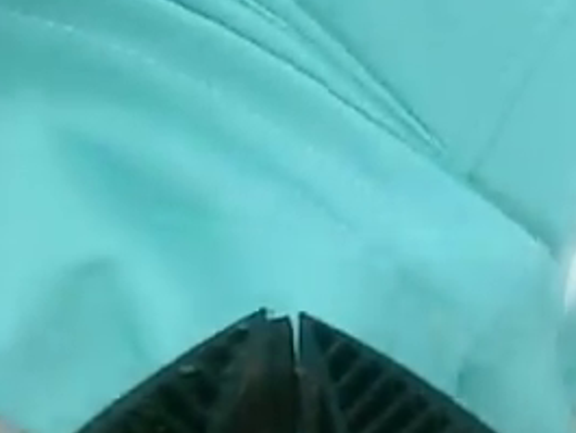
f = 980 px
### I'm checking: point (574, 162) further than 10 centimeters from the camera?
yes

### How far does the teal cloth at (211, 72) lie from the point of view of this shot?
14.4 centimeters

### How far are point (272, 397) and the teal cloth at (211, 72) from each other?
5.0 centimeters

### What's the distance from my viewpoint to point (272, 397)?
12.0 centimeters

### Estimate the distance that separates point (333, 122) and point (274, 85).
1.0 centimeters

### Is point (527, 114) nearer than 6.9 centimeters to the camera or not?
no

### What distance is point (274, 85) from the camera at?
14.4 centimeters

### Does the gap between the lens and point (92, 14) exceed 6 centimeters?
yes

